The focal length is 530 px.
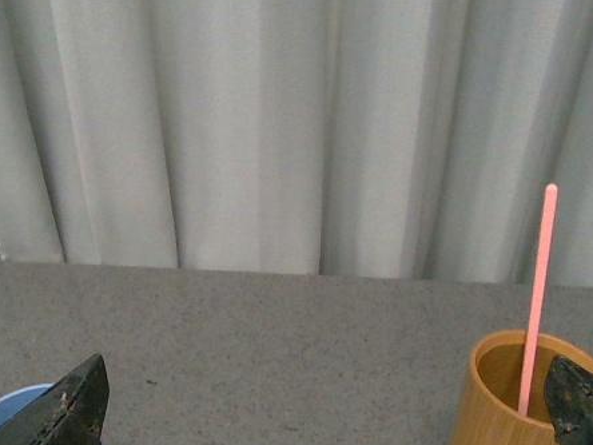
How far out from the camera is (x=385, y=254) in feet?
2.065

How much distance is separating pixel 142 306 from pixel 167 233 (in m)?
0.097

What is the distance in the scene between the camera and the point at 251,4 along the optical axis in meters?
0.492

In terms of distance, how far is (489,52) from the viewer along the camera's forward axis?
54.5cm

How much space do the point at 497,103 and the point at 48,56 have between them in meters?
0.464

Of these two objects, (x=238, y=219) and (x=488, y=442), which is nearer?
(x=488, y=442)

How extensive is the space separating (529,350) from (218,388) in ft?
0.866

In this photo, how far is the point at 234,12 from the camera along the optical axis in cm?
50.1

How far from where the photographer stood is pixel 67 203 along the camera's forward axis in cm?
62.1

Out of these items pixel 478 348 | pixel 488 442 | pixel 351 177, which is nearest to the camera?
pixel 488 442

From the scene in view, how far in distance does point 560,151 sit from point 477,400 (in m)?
0.397

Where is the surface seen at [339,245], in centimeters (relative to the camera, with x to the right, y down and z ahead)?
(5.2, 2.8, 65.0)

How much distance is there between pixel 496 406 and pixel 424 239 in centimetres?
35.4

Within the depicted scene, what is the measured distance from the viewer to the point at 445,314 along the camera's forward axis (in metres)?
0.577

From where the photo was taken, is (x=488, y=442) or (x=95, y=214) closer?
(x=488, y=442)

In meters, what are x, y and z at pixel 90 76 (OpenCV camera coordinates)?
(-0.204, -0.144, 0.524)

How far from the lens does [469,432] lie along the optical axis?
321 mm

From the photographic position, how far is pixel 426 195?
0.611 m

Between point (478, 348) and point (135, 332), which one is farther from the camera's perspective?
point (135, 332)

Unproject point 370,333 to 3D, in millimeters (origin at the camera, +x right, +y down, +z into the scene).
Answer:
(76, 114, 544)

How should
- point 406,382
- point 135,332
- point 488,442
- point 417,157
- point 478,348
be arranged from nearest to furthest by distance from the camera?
point 488,442 → point 478,348 → point 406,382 → point 135,332 → point 417,157

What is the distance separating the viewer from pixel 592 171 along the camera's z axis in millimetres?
596

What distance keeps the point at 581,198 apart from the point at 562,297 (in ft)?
0.372
